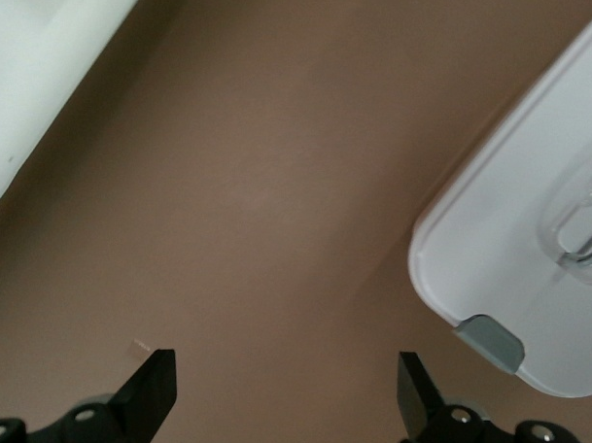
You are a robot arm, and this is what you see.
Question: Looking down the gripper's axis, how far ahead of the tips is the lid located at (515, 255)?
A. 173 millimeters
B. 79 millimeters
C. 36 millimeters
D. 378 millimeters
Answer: A. 173 millimeters

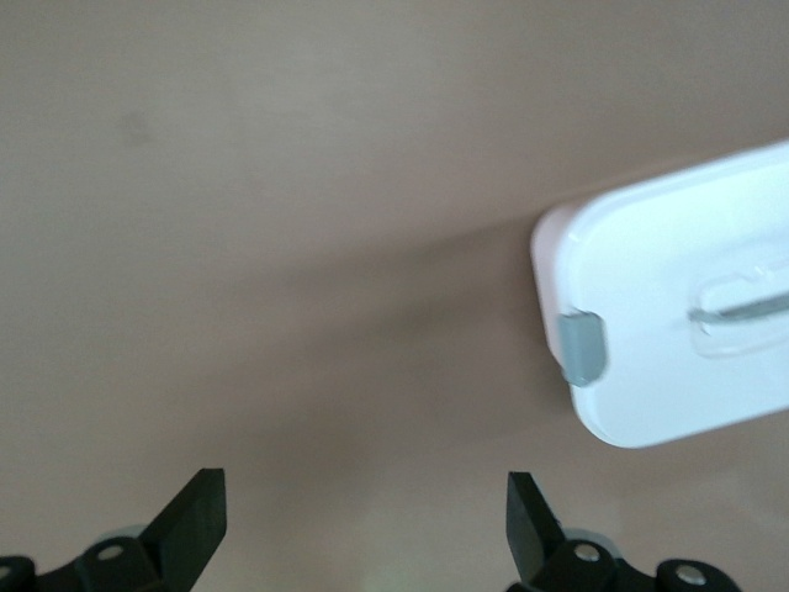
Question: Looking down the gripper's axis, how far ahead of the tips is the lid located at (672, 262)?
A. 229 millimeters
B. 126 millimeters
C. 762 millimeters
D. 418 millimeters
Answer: A. 229 millimeters

